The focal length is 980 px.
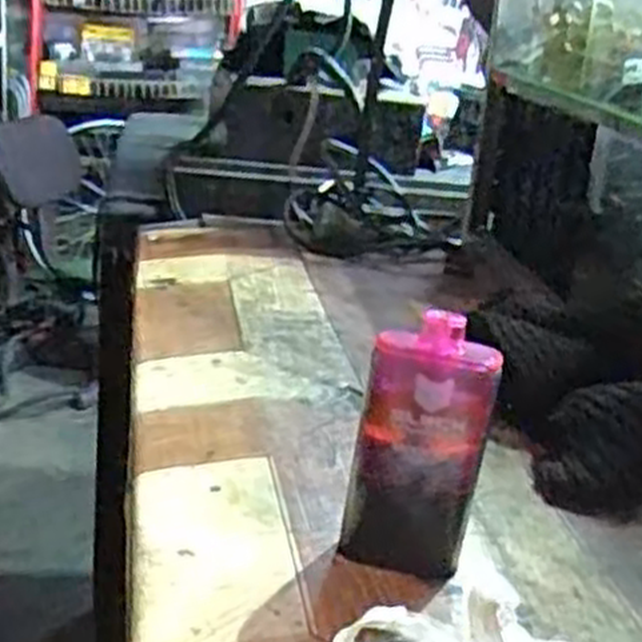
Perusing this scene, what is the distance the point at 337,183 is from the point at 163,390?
395mm

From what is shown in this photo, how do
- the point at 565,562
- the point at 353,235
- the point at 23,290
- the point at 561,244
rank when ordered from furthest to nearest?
the point at 23,290 → the point at 353,235 → the point at 561,244 → the point at 565,562

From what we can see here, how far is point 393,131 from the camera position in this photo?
90.4 cm

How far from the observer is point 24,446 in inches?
86.38

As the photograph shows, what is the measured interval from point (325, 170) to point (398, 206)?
74mm

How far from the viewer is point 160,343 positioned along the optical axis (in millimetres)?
596

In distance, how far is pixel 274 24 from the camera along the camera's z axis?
33.12 inches

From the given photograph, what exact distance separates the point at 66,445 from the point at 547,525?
190.9 centimetres

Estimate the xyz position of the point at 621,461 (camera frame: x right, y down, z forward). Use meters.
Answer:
(0.138, 0.064, 0.452)

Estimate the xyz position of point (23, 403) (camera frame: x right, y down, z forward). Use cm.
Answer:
(-71.8, 19.9, 234.3)

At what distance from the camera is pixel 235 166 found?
887mm

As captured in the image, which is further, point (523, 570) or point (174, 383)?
point (174, 383)

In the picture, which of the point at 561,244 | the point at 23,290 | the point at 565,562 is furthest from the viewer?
the point at 23,290

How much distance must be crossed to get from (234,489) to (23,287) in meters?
2.434

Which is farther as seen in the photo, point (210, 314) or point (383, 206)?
point (383, 206)

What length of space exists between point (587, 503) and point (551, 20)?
1.313ft

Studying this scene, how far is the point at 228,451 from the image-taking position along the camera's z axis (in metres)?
0.466

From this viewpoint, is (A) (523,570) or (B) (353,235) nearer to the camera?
(A) (523,570)

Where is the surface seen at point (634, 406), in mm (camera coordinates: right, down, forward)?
(149, 41, 468)

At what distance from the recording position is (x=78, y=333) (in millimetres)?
2660

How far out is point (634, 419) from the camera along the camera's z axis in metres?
0.464

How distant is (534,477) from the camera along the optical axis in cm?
47.0
